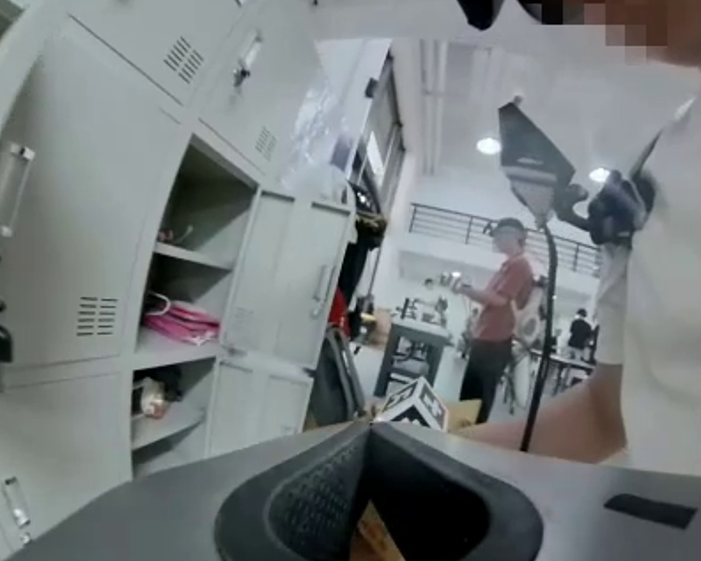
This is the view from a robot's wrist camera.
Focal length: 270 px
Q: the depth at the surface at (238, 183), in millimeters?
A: around 738 millimeters
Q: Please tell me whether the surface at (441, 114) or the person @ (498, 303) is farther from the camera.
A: the surface at (441, 114)
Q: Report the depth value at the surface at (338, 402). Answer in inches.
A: around 41.3 inches
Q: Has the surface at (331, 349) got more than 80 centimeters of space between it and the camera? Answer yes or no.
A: yes
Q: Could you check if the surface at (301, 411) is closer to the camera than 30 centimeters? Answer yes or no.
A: no
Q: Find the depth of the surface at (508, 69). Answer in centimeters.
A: around 327.9 centimeters
